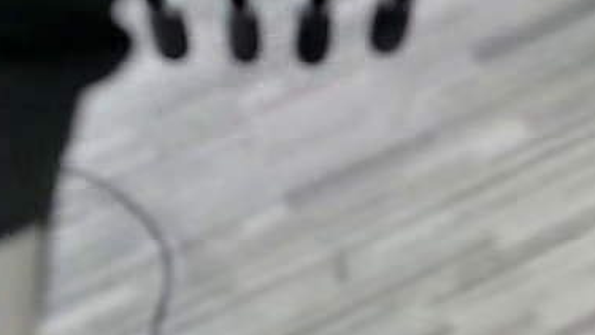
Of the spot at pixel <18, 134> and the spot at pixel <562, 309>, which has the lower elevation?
the spot at pixel <562, 309>
